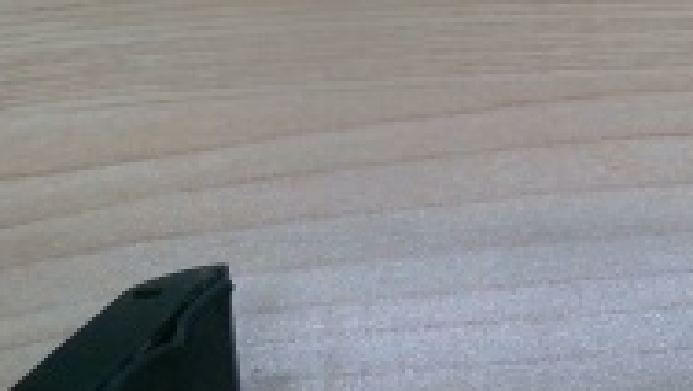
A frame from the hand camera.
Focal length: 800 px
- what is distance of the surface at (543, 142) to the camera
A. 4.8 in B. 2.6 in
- A.
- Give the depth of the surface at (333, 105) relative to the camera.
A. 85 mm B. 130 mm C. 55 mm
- B.
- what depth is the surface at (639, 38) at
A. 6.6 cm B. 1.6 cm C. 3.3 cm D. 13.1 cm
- D.
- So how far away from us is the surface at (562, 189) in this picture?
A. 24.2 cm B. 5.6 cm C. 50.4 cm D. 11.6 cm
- D.
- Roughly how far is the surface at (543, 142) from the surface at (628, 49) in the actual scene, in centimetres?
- 2.4 cm
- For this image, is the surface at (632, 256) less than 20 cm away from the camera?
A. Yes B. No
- A.
